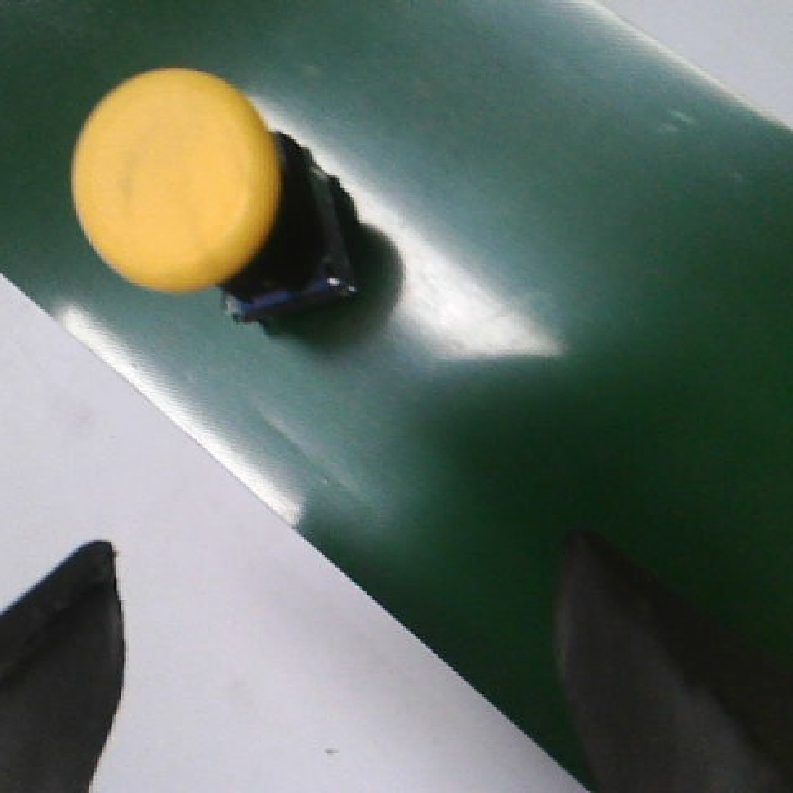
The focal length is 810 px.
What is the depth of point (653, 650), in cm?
8.5
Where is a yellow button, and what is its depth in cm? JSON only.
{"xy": [177, 172], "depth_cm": 13.6}
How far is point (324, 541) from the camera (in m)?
0.210
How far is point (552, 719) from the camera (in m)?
0.197
